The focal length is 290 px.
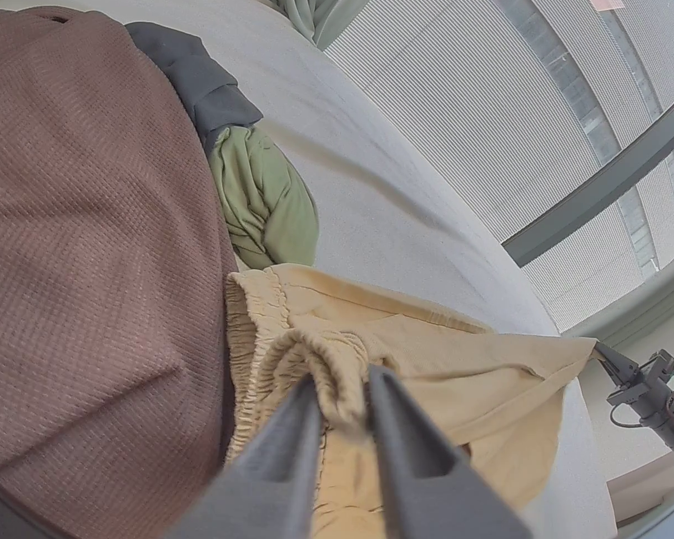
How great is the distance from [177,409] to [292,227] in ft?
0.46

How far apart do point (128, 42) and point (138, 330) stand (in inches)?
6.91

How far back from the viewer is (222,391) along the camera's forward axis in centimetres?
13.1

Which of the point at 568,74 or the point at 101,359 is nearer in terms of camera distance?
the point at 101,359

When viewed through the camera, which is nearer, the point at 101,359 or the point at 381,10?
the point at 101,359

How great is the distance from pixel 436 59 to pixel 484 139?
404 mm

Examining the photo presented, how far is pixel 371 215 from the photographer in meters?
0.38

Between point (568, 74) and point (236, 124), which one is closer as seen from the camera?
point (236, 124)

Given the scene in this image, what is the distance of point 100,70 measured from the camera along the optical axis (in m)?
0.10

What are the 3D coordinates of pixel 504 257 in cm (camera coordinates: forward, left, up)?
(107.0, -68.2, 3.0)

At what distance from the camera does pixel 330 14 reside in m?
0.74

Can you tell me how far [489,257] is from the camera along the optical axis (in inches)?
32.87

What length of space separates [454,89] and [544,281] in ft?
3.72

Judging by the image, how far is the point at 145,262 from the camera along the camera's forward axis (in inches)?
4.63

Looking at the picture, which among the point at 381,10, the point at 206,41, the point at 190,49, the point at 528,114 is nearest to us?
the point at 190,49

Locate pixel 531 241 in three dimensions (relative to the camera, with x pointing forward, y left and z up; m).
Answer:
(1.252, -0.963, 0.112)

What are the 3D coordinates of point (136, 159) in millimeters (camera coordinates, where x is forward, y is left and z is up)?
(120, 103, 52)

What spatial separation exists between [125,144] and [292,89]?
1.296 ft

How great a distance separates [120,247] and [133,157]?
0.157ft

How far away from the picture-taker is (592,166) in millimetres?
1047

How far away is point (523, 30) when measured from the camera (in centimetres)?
74.3

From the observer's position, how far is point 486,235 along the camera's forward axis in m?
1.07

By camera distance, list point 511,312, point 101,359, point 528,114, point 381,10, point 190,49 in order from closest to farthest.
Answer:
1. point 101,359
2. point 190,49
3. point 511,312
4. point 381,10
5. point 528,114
